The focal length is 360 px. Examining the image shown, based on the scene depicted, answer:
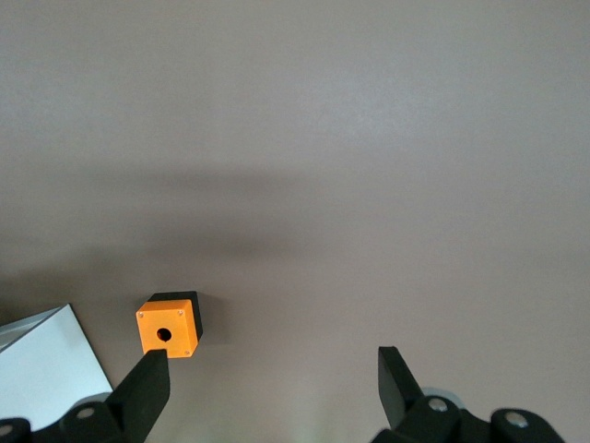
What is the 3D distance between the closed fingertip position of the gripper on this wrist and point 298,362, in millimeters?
460

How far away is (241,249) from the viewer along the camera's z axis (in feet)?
1.790

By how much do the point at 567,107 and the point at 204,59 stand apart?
50.4cm

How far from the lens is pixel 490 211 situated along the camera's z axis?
0.524 meters

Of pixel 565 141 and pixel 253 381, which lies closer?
pixel 565 141

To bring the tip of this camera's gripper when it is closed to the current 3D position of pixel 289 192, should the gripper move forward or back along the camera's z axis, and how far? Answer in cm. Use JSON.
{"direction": "forward", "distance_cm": 36.0}

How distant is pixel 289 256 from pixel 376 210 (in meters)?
0.148

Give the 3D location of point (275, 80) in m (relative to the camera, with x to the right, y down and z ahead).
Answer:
(-0.030, -0.195, 0.488)

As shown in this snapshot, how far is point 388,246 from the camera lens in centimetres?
54.0

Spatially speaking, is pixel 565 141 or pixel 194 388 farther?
pixel 194 388

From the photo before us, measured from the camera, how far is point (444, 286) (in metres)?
0.554

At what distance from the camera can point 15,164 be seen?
522 mm

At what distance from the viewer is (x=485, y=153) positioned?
1.656 feet

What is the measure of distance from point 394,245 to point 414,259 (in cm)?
4.0

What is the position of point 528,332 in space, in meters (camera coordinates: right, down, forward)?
(0.373, 0.177, 0.570)

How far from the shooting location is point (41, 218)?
1.771 ft

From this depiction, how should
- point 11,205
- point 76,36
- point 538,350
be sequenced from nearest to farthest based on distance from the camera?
point 76,36
point 11,205
point 538,350

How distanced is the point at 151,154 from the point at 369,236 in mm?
341

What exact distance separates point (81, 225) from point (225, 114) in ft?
0.918

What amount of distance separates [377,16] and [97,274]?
0.558 m

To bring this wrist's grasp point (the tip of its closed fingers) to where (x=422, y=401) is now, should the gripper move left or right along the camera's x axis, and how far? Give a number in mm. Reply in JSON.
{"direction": "right", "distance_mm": 48}

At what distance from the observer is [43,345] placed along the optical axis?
49.4cm

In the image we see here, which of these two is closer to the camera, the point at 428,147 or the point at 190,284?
the point at 428,147

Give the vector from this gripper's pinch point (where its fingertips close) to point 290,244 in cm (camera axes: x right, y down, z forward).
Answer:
(0.1, -2.8, 37.8)

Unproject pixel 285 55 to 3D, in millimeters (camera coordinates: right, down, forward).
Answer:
(-16, -226, 480)

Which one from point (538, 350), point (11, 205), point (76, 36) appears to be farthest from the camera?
point (538, 350)

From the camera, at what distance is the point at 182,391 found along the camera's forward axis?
0.608 m
